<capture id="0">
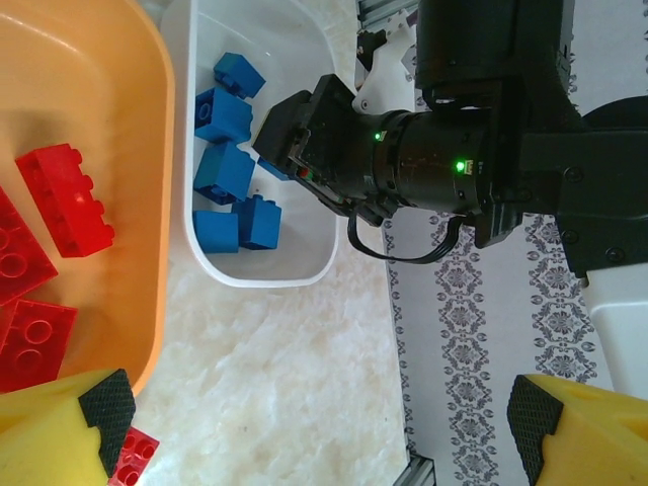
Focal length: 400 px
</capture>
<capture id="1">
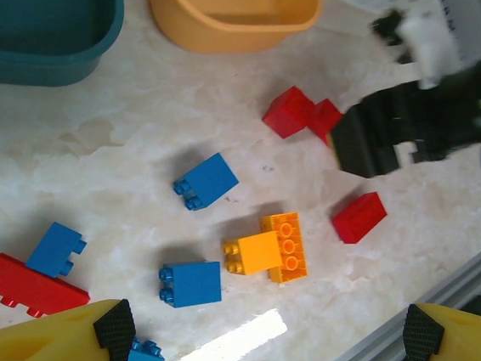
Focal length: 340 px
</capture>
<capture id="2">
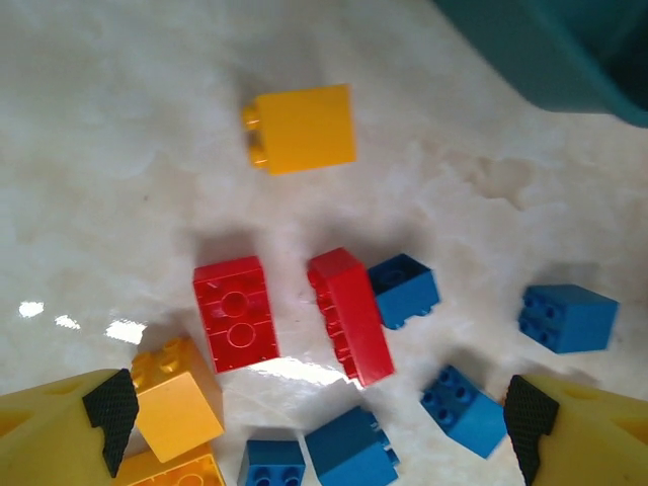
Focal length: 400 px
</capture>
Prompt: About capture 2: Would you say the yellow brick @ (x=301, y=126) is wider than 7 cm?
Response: Nope.

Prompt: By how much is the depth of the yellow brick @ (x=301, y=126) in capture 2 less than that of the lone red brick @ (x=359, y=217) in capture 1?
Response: 21 cm.

